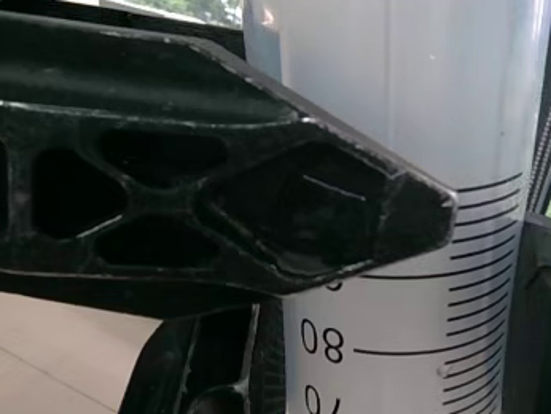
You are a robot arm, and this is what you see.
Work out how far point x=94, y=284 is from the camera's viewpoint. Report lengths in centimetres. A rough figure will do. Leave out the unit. 6
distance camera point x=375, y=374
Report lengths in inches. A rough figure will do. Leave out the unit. 3
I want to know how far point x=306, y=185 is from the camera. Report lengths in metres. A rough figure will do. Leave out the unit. 0.06
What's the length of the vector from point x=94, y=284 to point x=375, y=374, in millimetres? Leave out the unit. 35
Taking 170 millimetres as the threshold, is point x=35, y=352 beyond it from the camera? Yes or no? yes
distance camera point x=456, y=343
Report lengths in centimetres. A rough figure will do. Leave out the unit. 8
